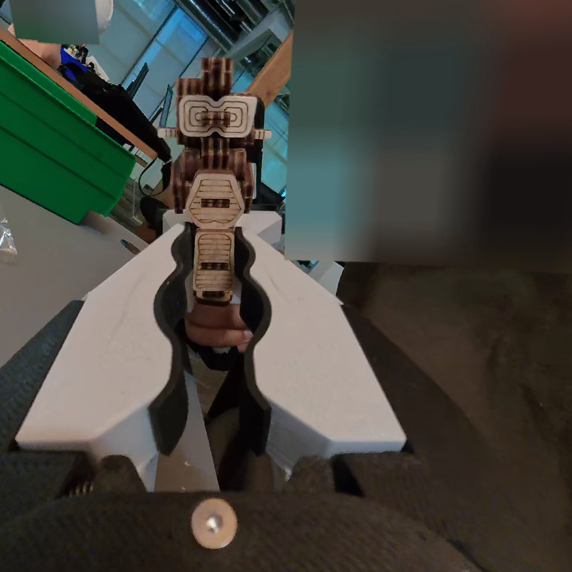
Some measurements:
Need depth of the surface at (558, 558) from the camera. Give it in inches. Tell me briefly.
Measured from the camera, the surface at (558, 558) is 6.2 inches away.
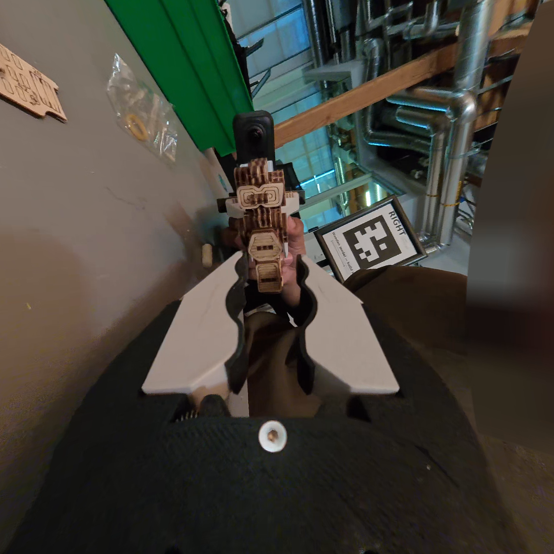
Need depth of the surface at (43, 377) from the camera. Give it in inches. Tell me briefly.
Measured from the camera, the surface at (43, 377) is 2.9 inches away.
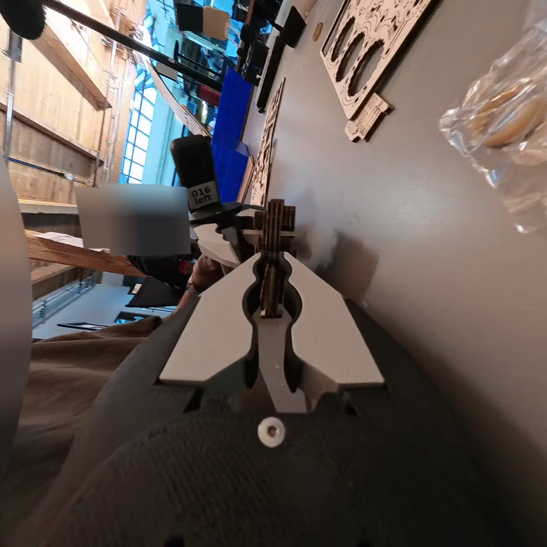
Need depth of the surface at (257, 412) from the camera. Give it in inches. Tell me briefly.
Measured from the camera, the surface at (257, 412) is 8.2 inches away.
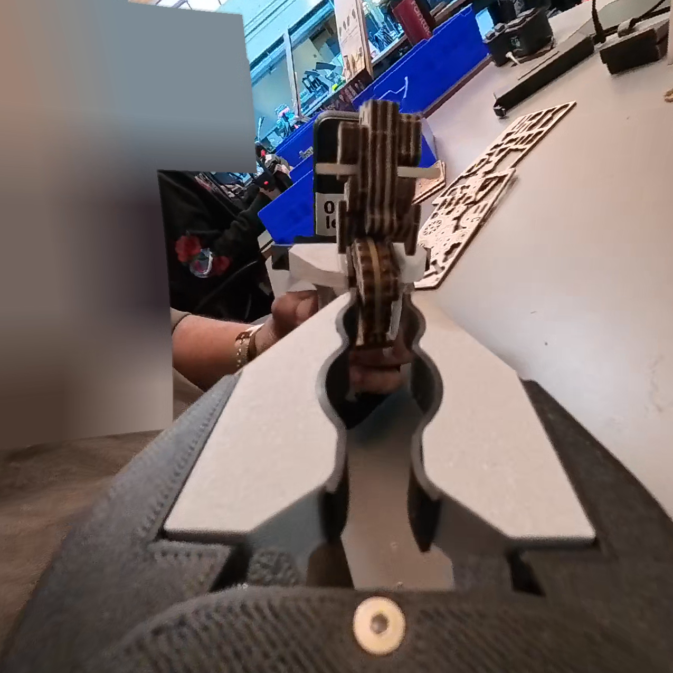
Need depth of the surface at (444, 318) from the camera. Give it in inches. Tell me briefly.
Measured from the camera, the surface at (444, 318) is 4.5 inches away.
